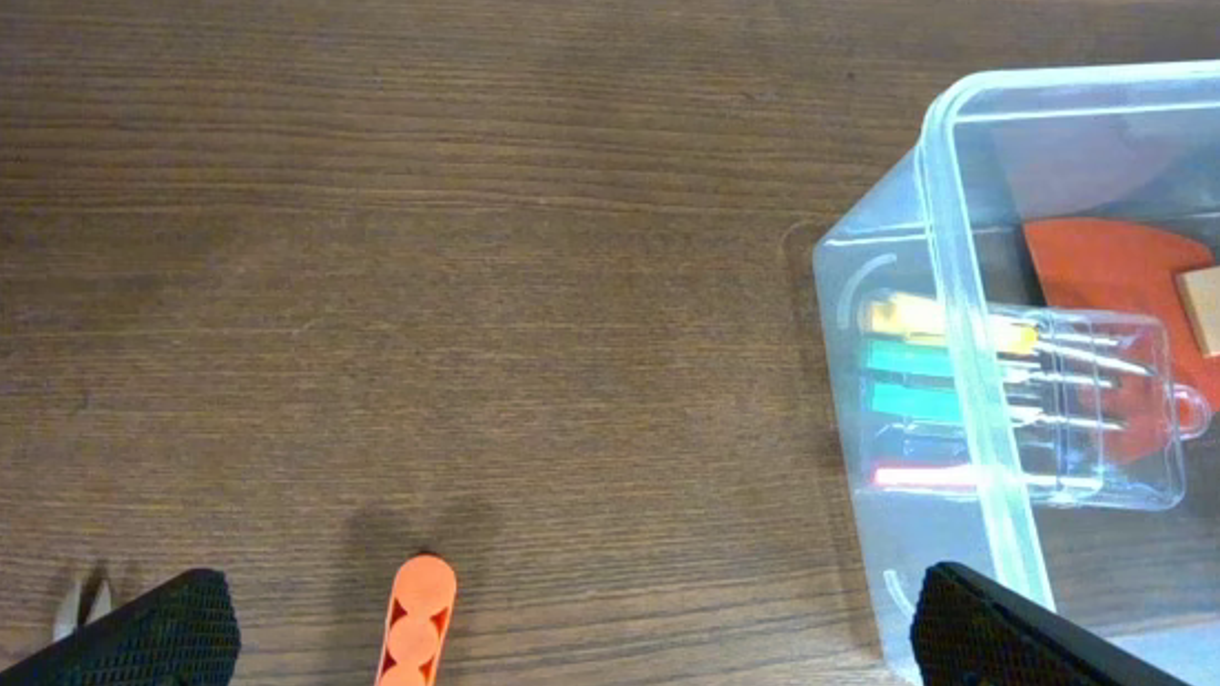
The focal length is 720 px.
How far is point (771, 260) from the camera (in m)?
0.280
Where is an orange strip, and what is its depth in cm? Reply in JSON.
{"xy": [408, 658], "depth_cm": 21.4}
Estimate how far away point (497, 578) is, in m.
0.244
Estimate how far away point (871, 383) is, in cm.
24.1
